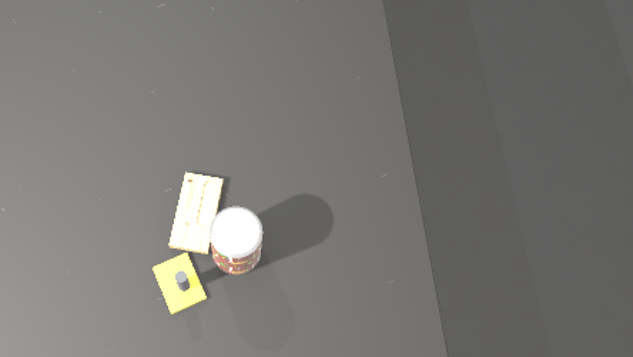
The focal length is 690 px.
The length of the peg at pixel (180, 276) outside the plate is 2.4 inches.
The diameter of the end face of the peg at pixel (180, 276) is 0.7 inches.
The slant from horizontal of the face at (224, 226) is 0°.
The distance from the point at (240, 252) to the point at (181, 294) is 5.5 inches.
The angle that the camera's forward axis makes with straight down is 21°.
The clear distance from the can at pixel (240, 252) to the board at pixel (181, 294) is 1.3 inches.
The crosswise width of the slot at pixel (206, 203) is 0.8 inches.
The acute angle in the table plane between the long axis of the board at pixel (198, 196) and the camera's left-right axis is 82°.
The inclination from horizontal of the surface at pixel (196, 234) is 0°.
